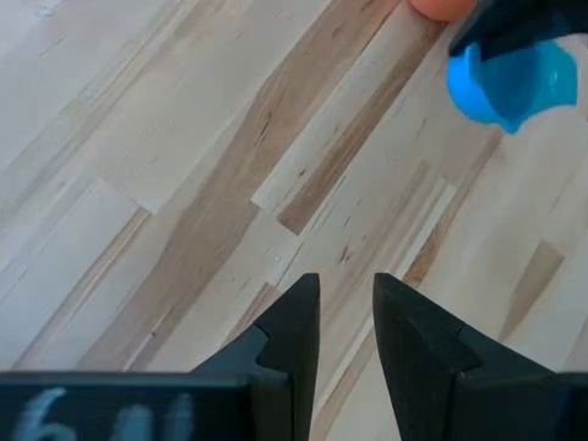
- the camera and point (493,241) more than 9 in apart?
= yes
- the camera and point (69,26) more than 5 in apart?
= yes
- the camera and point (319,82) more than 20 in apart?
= no
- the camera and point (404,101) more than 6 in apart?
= yes
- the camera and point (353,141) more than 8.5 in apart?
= yes
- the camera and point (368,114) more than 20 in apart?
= no
